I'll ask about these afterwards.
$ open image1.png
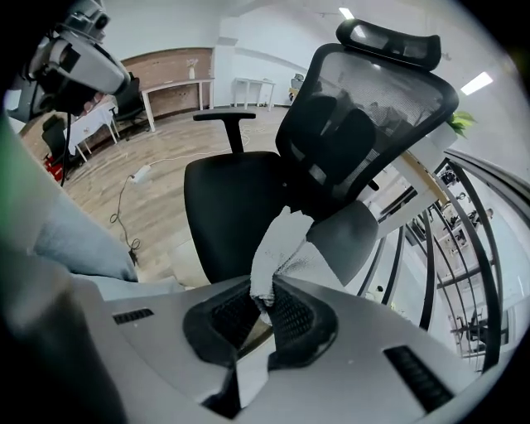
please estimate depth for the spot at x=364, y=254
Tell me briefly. The depth is 0.14 meters.
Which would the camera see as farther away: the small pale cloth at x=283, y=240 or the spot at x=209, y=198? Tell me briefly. The spot at x=209, y=198, I'd say.
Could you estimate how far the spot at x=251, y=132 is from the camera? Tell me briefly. It's roughly 1.71 meters from the lens.
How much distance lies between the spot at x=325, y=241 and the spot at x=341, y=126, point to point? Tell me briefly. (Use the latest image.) Around 0.38 meters.
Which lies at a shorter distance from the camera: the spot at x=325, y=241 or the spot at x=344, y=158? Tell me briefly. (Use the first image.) The spot at x=325, y=241 is closest.
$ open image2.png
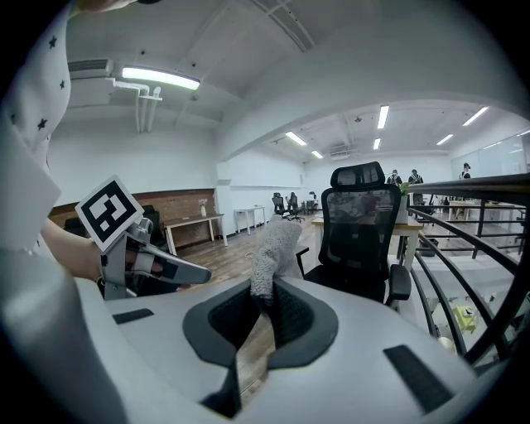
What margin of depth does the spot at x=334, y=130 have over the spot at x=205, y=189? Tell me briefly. My estimate is 0.85 meters.
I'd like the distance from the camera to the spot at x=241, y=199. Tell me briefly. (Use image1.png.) Depth: 0.40 meters.
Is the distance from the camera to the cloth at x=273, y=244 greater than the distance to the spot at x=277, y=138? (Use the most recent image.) No.
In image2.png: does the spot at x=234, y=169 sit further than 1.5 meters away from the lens Yes.
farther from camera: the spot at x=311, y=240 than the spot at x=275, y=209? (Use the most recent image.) No.
